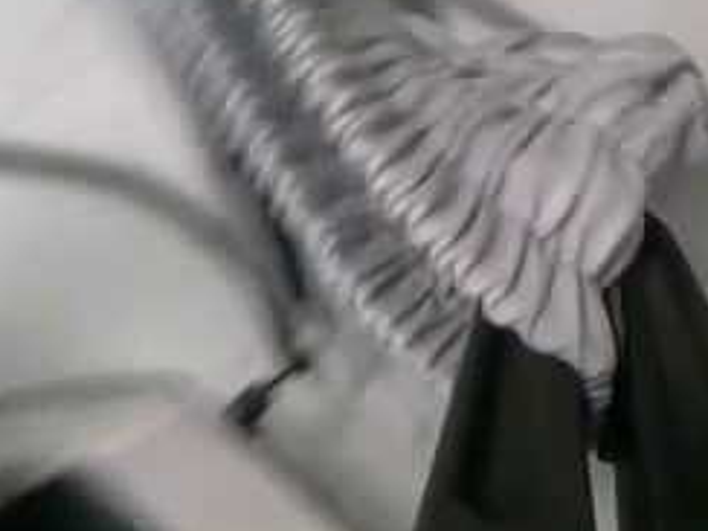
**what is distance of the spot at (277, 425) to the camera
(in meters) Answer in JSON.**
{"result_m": 1.019}

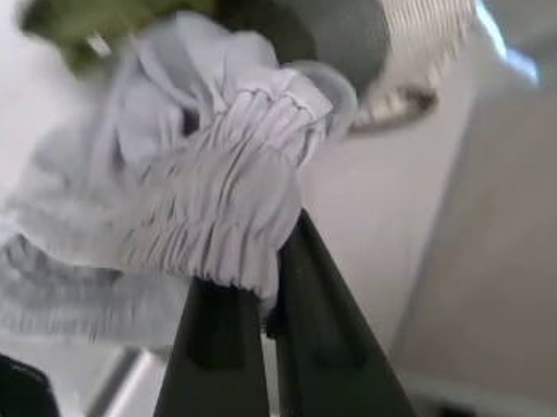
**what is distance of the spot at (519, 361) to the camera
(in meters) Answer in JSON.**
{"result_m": 1.024}

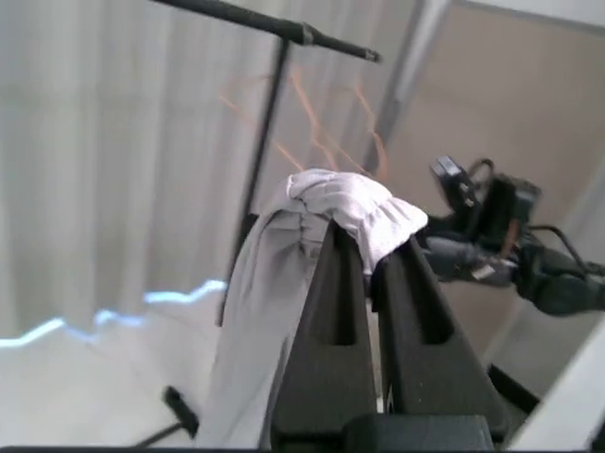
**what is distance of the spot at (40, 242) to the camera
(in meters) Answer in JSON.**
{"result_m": 1.236}

